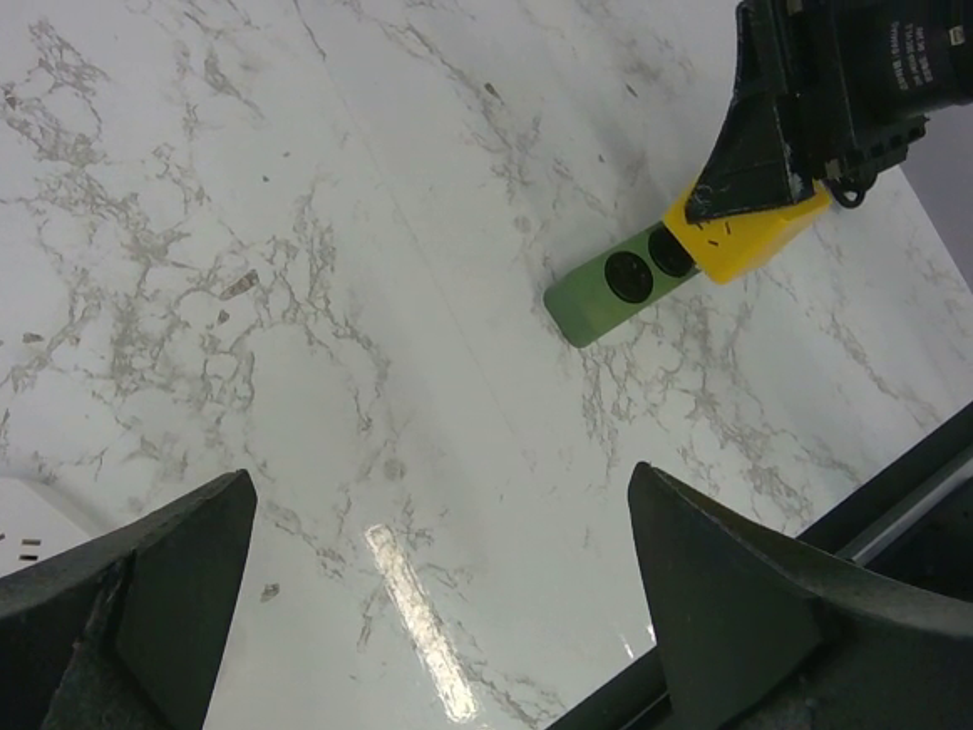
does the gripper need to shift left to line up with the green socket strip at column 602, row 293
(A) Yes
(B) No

B

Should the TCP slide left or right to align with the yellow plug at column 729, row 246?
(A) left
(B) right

B

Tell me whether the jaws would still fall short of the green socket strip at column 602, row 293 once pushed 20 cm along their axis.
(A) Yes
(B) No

A

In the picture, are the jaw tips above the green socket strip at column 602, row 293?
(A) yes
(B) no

B

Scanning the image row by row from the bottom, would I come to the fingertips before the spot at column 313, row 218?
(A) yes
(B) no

A

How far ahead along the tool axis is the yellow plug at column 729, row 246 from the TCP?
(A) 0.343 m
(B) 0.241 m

B

